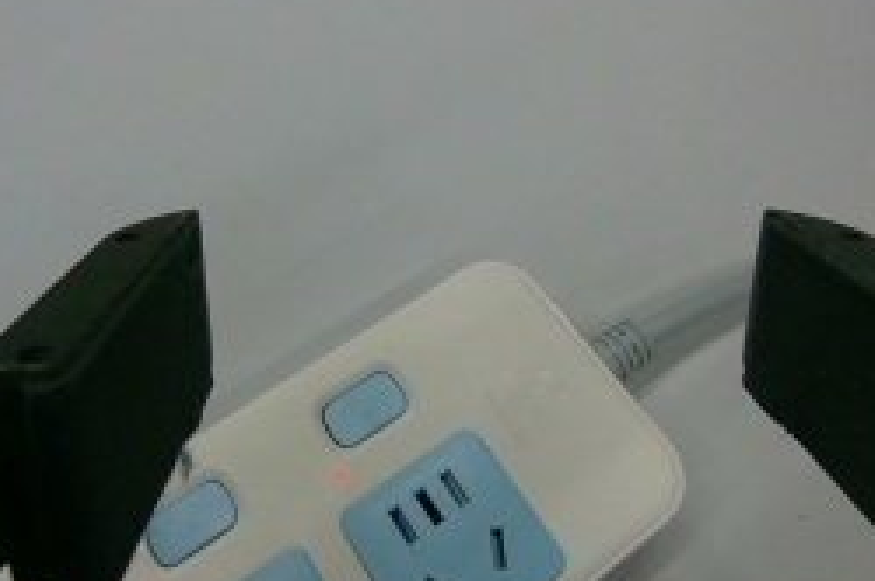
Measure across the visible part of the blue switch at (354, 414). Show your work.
Actual span ≈ 1.7 cm
Endpoints: (331, 430), (398, 386)
Span in the image = √((398 − 331)² + (430 − 386)²) = 80 px
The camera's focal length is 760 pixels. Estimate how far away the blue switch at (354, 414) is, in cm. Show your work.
Depth = focal length × actual span / span in the image = 760 × 1.7 / 80 = 16.1 cm
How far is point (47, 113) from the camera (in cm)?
25.1
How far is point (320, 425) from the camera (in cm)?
16.6
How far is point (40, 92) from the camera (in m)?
0.256
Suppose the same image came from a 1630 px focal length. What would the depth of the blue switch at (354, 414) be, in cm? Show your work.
Depth = focal length × actual span / span in the image = 1630 × 1.7 / 80 = 34.6 cm
